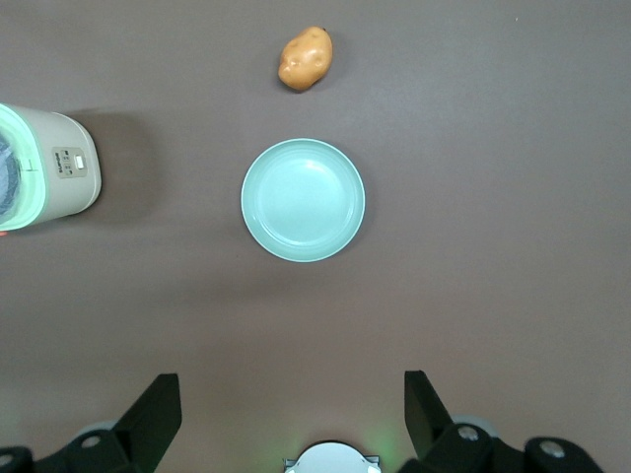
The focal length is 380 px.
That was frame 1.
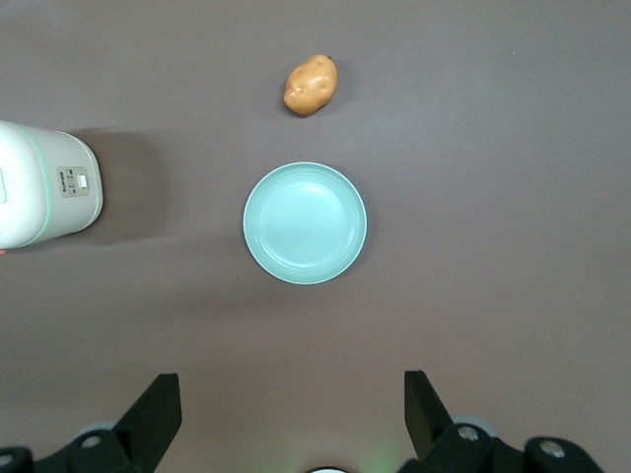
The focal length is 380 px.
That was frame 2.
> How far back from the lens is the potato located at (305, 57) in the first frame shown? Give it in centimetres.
53.3 cm.
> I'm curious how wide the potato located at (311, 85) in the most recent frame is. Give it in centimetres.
9.2 cm.
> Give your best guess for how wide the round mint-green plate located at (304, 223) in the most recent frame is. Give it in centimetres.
19.9 cm.
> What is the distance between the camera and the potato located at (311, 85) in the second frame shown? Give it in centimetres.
54.7 cm.
